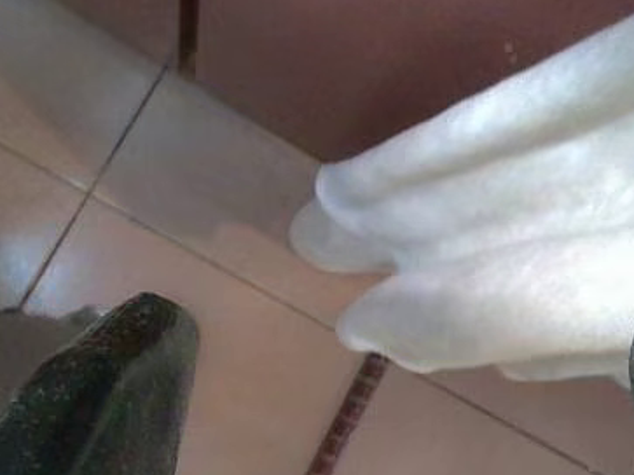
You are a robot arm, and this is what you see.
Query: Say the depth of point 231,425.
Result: Approx. 63.9 cm
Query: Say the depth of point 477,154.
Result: Approx. 26.0 cm
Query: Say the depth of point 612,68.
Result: Approx. 18.3 cm
